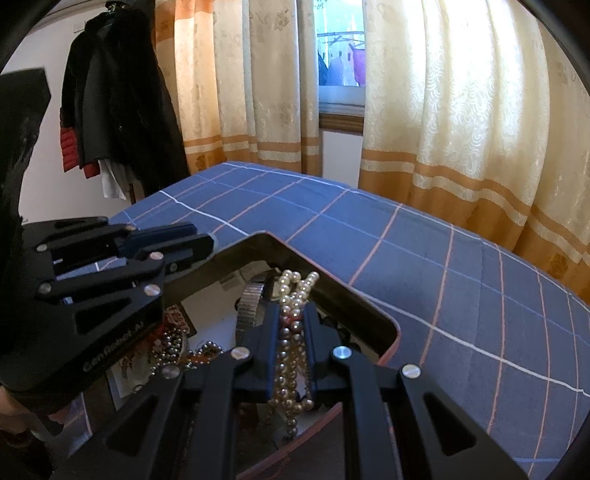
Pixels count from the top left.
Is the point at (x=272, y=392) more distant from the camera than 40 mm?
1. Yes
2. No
1. Yes
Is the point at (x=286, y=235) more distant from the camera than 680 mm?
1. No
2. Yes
1. No
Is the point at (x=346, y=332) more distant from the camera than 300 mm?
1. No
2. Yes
1. No
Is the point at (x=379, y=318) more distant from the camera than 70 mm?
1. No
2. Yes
2. Yes
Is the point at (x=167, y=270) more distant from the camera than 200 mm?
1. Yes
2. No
2. No
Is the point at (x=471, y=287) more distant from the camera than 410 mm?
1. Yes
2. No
2. No
